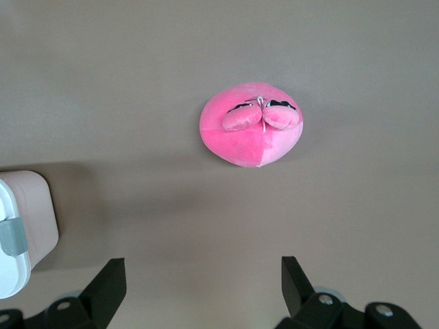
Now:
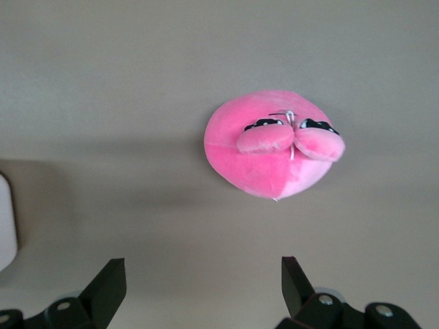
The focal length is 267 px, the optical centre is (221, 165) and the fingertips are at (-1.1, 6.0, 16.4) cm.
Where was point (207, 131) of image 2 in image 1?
[201, 120]
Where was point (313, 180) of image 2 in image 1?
[285, 148]
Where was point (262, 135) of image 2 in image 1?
[237, 114]
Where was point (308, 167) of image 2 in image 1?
[278, 136]
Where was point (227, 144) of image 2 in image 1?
[216, 127]
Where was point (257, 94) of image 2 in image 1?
[236, 87]
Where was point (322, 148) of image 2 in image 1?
[282, 119]
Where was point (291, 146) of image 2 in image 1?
[262, 121]
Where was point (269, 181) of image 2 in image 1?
[251, 150]
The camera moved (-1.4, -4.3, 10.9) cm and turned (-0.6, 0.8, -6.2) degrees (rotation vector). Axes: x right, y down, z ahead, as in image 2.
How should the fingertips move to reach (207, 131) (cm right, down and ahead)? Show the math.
Match in image 1: (201, 120)
Lens distortion: small
Without the rotation = (201, 120) rotated by (0.6, -0.8, 6.2) degrees = (202, 115)
Disparity in y = 115 - 131 = -16 px
Pixels from centre = 115 - 165 = -50 px
Depth = (focal length · move down - pixels from centre · move ahead) / disparity = (267 · (-4.3) - (-50) · 10.9) / (-16) = (-1148.1 - (-545)) / (-16) = -603.1 / (-16) = 37.7 cm
Right of the camera = (x - centre x) · depth / focal length = (207 - 221) · 37.7 / 267 = -2.0 cm
Down from the camera = (y - centre y) · depth / focal length = (131 - 165) · 37.7 / 267 = -4.8 cm
From the fingertips = (right, down, depth) - fingertips = (-2.0, -4.8, 37.7) - (-1.1, 6.0, 16.4) = (-0.9, -10.8, 21.3) cm
Would the fingertips close on that exact spot? no
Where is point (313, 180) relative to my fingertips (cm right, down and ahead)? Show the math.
Match in image 1: (285, 148)
Lens distortion: small
Without the rotation = (285, 148) rotated by (0.6, -0.8, 6.2) degrees = (283, 152)
Disparity in x = 283 - 313 = -30 px
Pixels from centre = 283 - 221 = 62 px
Depth = (focal length · move right - pixels from centre · move ahead) / disparity = (267 · (-1.4) - 62 · 10.9) / (-30) = (-373.8 - 675.8) / (-30) = -1049.6 / (-30) = 35.0 cm
Right of the camera = (x - centre x) · depth / focal length = (313 - 221) · 35.0 / 267 = 12.1 cm
Down from the camera = (y - centre y) · depth / focal length = (180 - 165) · 35.0 / 267 = 2.0 cm
From the fingertips = (right, down, depth) - fingertips = (12.1, 2.0, 35.0) - (-1.1, 6.0, 16.4) = (13.2, -4.0, 18.6) cm
Would the fingertips close on that exact spot? no
